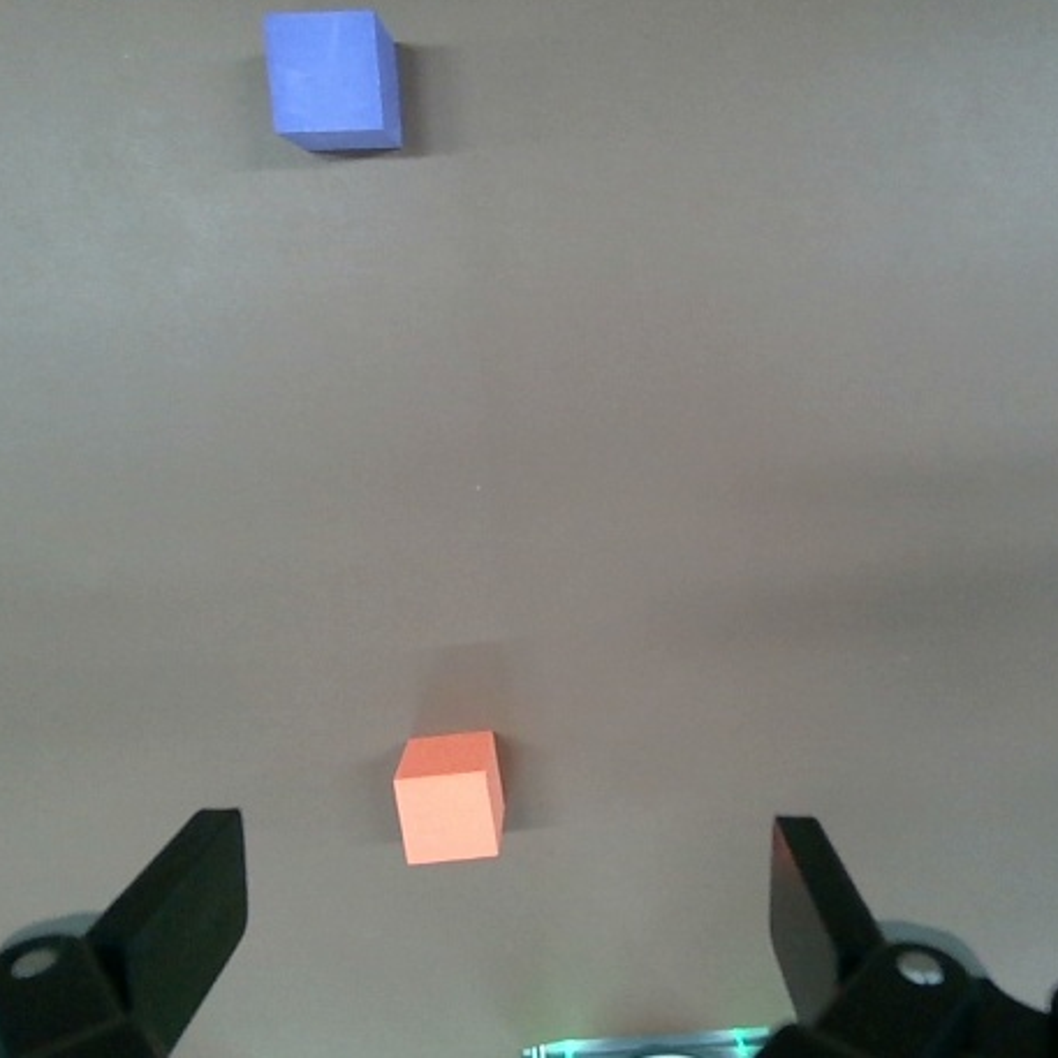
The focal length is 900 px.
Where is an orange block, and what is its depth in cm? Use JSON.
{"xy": [447, 781], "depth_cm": 57.9}
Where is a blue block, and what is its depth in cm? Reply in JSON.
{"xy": [329, 61], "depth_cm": 47.3}
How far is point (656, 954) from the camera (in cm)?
67.8
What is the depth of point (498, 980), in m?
0.681
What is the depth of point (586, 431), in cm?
58.3
